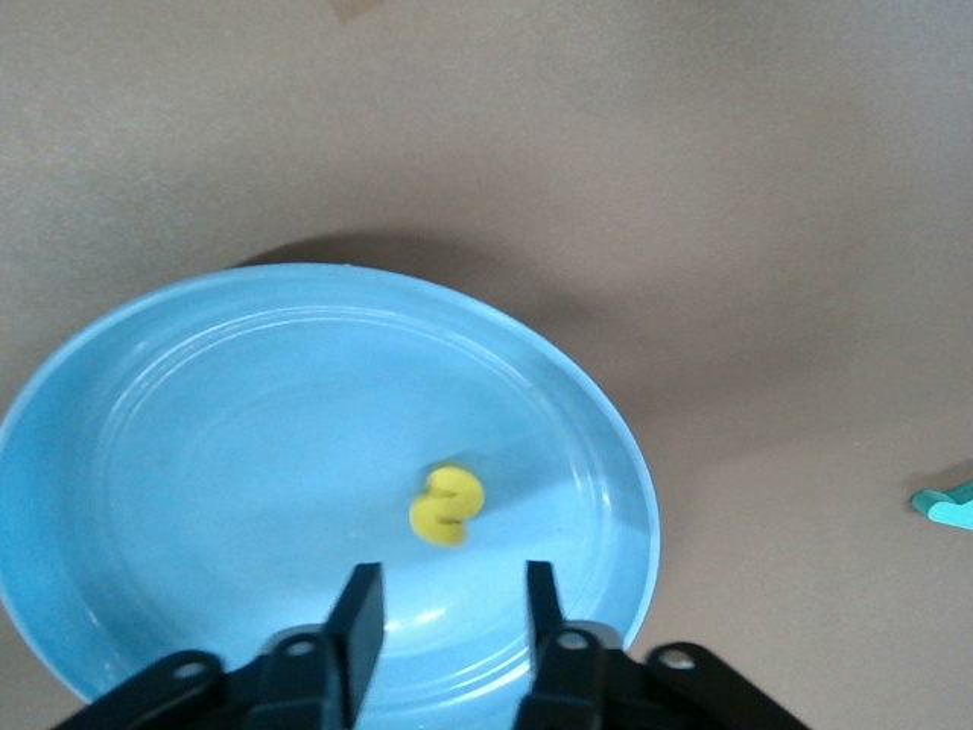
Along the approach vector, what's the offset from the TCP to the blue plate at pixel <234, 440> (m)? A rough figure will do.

0.02 meters

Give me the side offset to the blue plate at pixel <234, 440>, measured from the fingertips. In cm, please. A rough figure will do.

7 centimeters to the left

